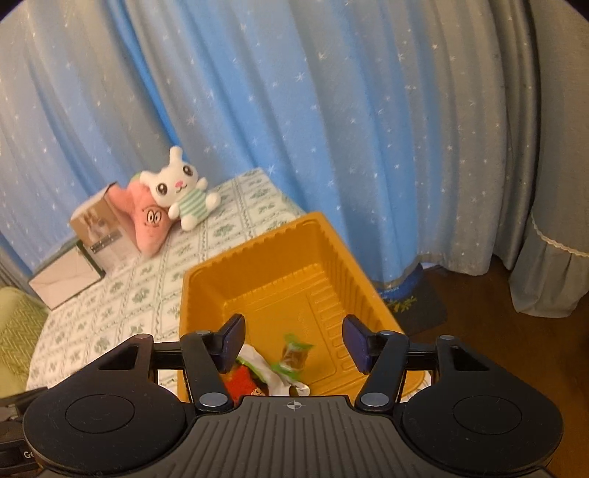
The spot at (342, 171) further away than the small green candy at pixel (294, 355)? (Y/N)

Y

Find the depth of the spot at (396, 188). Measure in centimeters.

Depth: 91.5 centimeters.

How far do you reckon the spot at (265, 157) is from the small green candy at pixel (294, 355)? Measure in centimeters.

Somewhere around 68.0 centimeters.

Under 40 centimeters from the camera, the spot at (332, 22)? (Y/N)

N

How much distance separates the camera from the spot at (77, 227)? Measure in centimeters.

54.6 centimeters, roughly.

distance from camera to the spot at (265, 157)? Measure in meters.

The depth is 0.819 meters.

